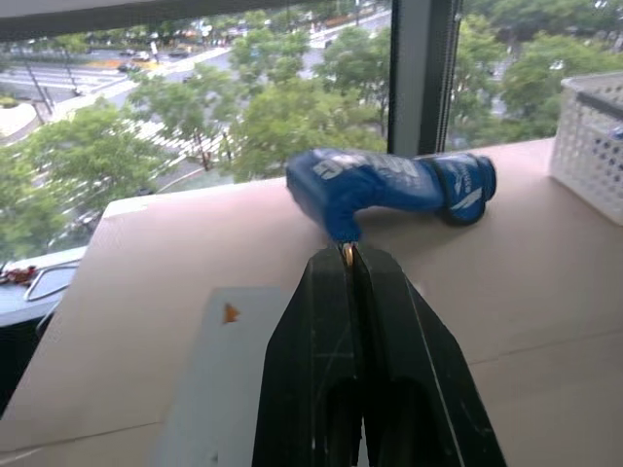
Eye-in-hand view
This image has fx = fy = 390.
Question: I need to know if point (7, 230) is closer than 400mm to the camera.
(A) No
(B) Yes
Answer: A

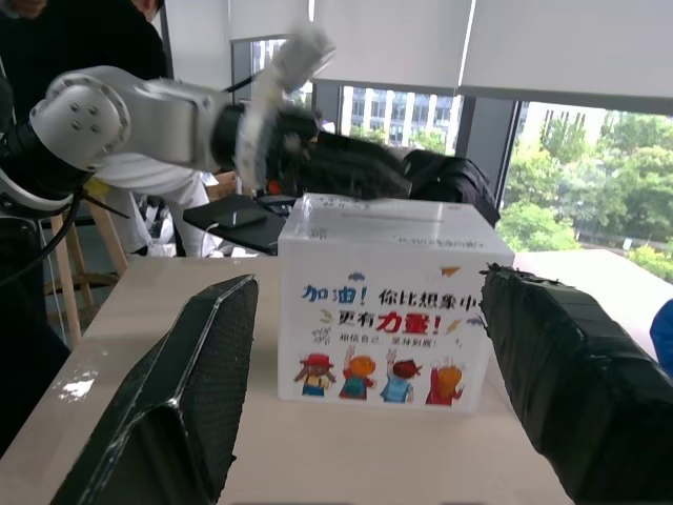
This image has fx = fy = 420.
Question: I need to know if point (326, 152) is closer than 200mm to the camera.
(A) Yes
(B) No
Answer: B

